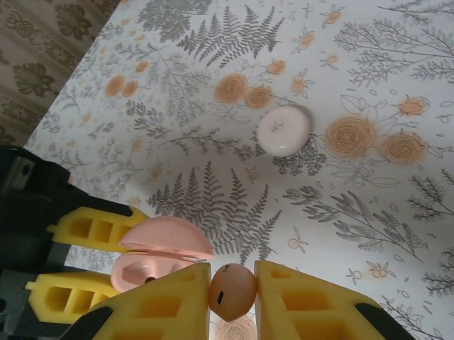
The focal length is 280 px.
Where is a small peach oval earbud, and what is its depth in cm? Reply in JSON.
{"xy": [234, 283], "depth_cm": 8.0}
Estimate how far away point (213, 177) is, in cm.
29.1
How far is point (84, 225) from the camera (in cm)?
14.3
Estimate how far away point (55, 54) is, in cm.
55.2
